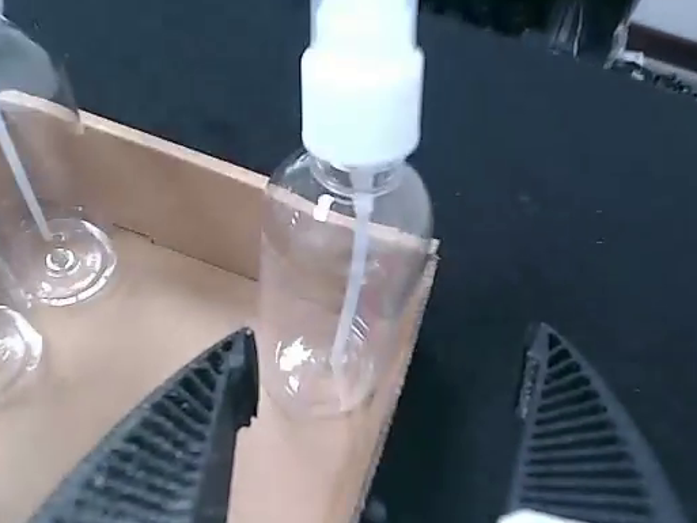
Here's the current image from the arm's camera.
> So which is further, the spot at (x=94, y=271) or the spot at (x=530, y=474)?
spot at (x=94, y=271)
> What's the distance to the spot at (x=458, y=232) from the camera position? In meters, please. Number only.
0.258
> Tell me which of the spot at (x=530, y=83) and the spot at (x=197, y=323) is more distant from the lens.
spot at (x=530, y=83)
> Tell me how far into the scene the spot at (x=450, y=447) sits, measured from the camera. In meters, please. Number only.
0.205
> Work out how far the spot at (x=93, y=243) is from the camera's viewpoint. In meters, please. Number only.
0.219
